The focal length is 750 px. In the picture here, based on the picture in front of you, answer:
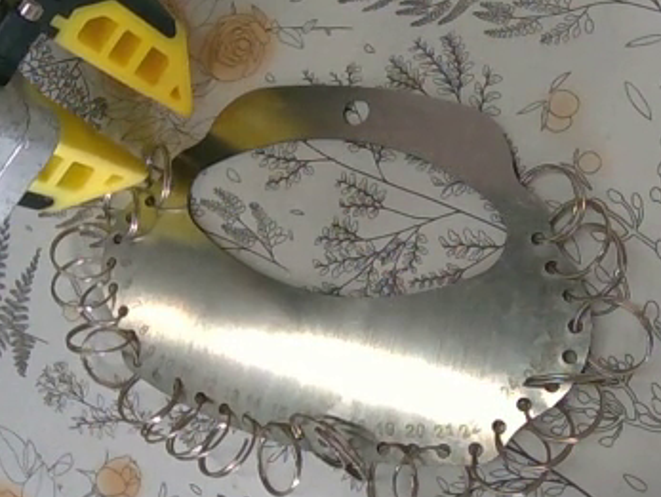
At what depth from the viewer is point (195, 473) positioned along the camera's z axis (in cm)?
25.4

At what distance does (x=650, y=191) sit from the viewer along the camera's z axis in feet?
0.692

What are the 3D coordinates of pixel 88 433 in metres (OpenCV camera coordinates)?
(-0.088, 0.067, 0.274)

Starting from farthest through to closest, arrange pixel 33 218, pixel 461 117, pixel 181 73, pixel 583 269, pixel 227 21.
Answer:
pixel 33 218
pixel 227 21
pixel 181 73
pixel 461 117
pixel 583 269

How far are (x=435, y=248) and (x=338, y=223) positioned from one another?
3.5 centimetres

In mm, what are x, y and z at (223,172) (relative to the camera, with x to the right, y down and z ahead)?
(-38, -27, 269)

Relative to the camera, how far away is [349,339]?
24.0 centimetres

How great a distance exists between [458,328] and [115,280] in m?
0.130

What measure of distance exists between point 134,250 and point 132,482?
8.3 cm

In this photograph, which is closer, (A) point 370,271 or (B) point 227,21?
(A) point 370,271

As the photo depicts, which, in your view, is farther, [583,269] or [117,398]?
[117,398]

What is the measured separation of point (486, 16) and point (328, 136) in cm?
6.5

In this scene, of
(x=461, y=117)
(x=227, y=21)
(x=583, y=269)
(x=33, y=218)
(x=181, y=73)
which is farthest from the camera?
(x=33, y=218)

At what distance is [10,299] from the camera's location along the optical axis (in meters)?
0.298

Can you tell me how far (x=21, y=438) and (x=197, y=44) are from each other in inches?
6.38

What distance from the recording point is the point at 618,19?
0.731ft

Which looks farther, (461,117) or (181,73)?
(181,73)

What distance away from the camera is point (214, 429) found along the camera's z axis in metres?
0.254

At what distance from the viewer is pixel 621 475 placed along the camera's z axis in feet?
0.661

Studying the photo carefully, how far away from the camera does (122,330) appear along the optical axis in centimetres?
27.5

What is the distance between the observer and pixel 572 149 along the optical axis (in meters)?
0.222

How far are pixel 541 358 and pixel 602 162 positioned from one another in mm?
61

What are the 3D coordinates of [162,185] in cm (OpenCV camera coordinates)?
(-6.1, -2.3, 27.7)
